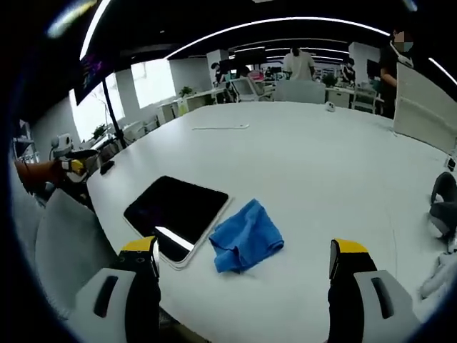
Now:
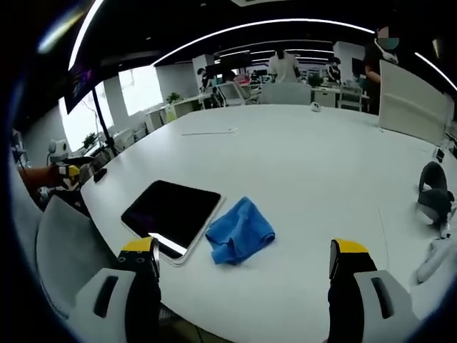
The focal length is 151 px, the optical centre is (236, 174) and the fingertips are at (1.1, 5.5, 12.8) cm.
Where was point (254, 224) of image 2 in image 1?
[262, 230]
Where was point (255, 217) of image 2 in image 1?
[263, 222]
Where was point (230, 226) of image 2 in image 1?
[237, 231]
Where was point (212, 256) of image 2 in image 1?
[215, 263]
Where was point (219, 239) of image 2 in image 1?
[224, 243]
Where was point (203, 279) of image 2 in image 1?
[205, 285]
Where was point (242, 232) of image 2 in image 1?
[249, 238]
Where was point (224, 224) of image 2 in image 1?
[230, 227]
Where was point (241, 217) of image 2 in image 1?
[249, 221]
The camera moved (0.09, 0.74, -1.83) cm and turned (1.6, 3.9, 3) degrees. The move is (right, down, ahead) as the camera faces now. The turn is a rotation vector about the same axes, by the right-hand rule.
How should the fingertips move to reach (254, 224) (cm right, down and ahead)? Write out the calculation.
Match in image 1: (262, 230)
Lens distortion: small
Corrected for the turn = (262, 230) rotated by (-1.6, -3.9, -3) degrees = (255, 233)
Shift in y = 233 − 224 = 9 px, too small to triangulate
Depth by eye ≈ 21.2 cm
Right of the camera ≈ 2.6 cm
Down from the camera ≈ 7.4 cm
From the fingertips = (right, down, depth) − fingertips = (2.6, 7.4, 21.2) − (1.1, 5.5, 12.8) = (1.5, 1.9, 8.4) cm
If I closed now, would that point be between the fingertips? no
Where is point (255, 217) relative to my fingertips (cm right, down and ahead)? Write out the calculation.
Match in image 1: (263, 222)
Lens distortion: small
Corrected for the turn = (263, 222) rotated by (-1.6, -3.9, -3) degrees = (255, 225)
Shift in y = 225 − 217 = 8 px, too small to triangulate
Depth by eye ≈ 22.0 cm
Right of the camera ≈ 2.8 cm
Down from the camera ≈ 6.6 cm
From the fingertips = (right, down, depth) − fingertips = (2.8, 6.6, 22.0) − (1.1, 5.5, 12.8) = (1.7, 1.1, 9.2) cm
If I closed now, would that point be between the fingertips? no
